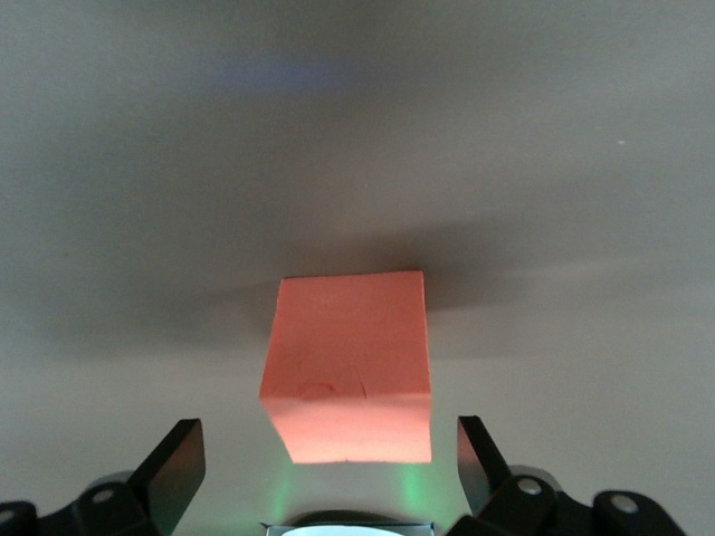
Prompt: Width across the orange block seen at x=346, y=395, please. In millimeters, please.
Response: 62 millimeters.

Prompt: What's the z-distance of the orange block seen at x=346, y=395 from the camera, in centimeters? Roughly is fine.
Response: 15 centimeters.

